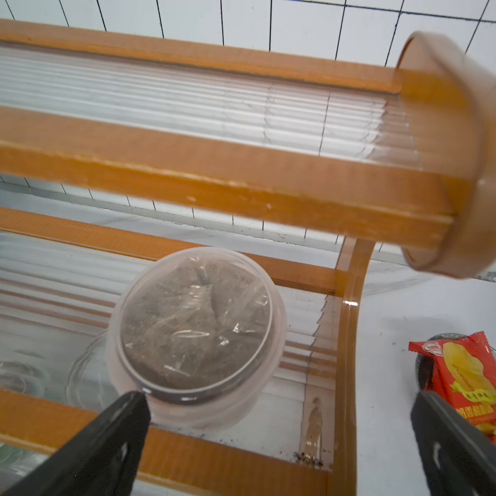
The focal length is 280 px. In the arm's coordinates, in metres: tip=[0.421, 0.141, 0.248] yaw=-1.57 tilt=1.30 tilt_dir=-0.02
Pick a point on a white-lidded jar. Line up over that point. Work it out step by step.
White-lidded jar: at (196, 335)
Spot straight below the gripper: (272, 463)
Error right in the image ≈ -0.038 m
Error up in the image ≈ 0.030 m
Image right, in the arm's axes = (cos(yaw), sin(yaw)) = (cos(-1.57), sin(-1.57)) = (0.001, -1.000)
Image up, in the arm's axes = (-sin(yaw), cos(yaw)) = (1.000, 0.001)
Move = error right × image right + error up × image up = -0.038 × (0.001, -1.000) + 0.030 × (1.000, 0.001) = (0.030, 0.038) m
New position = tip + move = (0.421, 0.141) + (0.030, 0.038) = (0.451, 0.179) m
Distance to move = √(0.030² + 0.038²) = 0.048 m
Lined up to begin with (within 0.02 m)? 0.048 ≥ 0.02, so no
